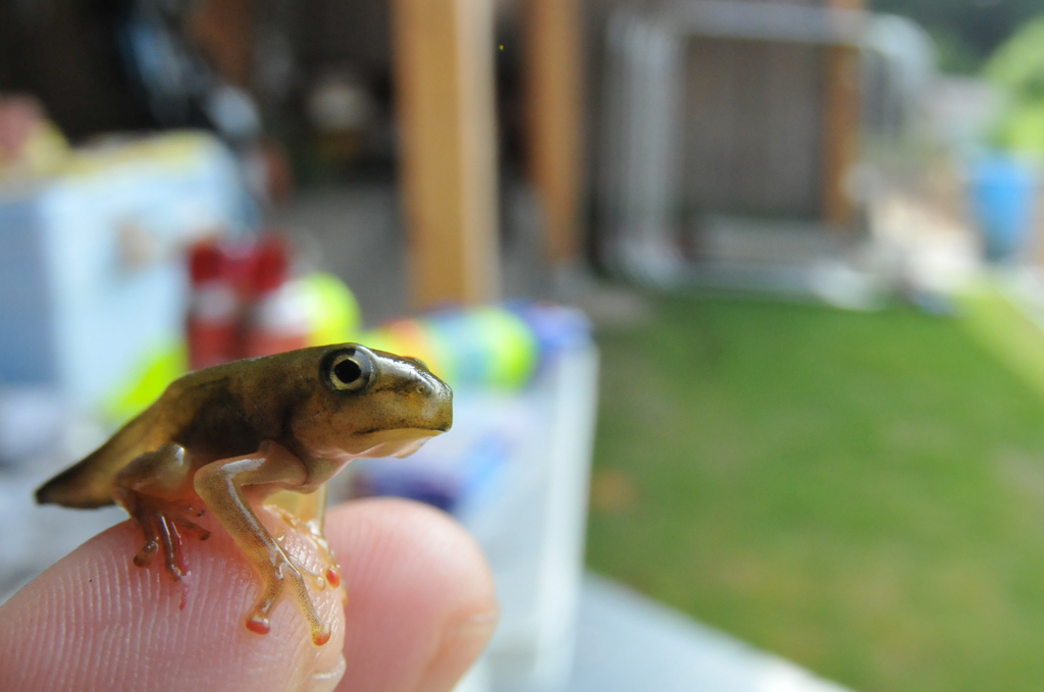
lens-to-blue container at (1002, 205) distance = 457 centimetres
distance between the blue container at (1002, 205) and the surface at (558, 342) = 294 centimetres
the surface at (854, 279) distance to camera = 448 centimetres
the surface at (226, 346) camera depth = 162 centimetres
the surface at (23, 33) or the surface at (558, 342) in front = the surface at (558, 342)
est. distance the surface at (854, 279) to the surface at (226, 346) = 330 centimetres
